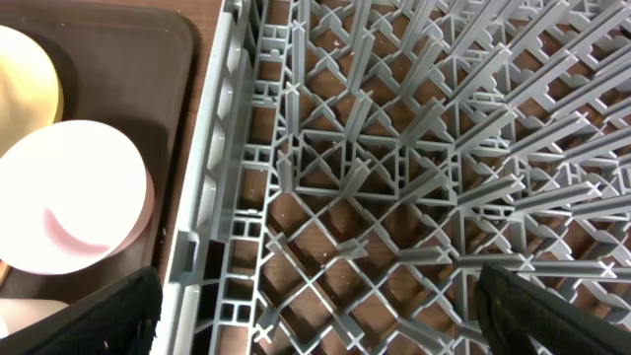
**Question:** Looking at this frame, should the TCP go left to align with the grey rack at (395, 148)?
**Answer:** No.

**Question:** Looking at this frame, should the TCP go left to align with the white bowl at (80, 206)?
**Answer:** Yes.

**Question:** Measured only along the gripper's pointing direction, how far away from the fingertips is the white bowl?
**Answer:** 172 mm.

**Question:** The grey rack is how far from the camera?
**Answer:** 300 mm.

